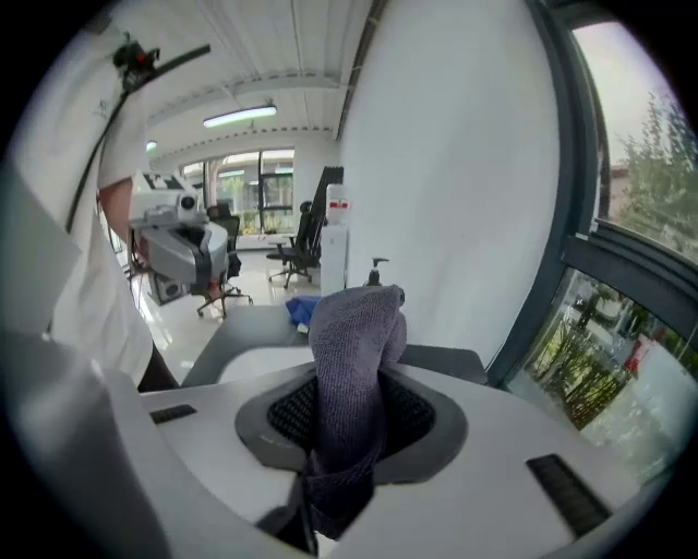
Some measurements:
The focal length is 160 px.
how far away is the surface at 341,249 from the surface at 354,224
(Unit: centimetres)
44.4 cm
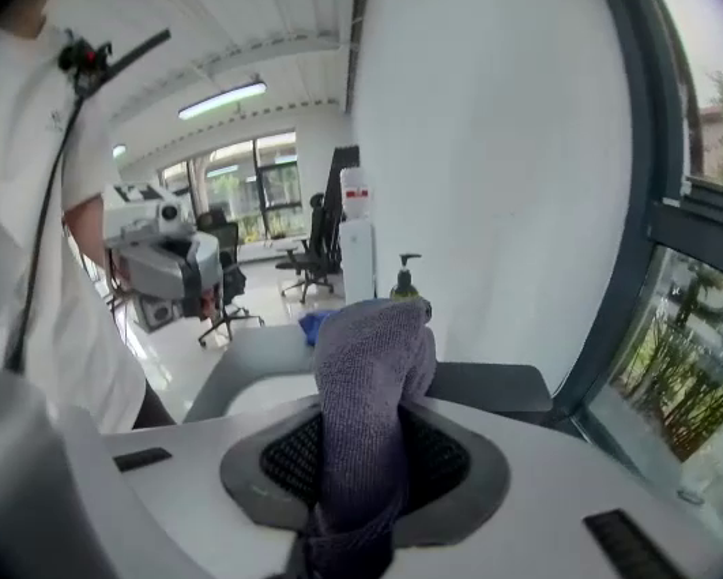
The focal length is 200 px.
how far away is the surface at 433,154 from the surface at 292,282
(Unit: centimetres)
272.4 cm
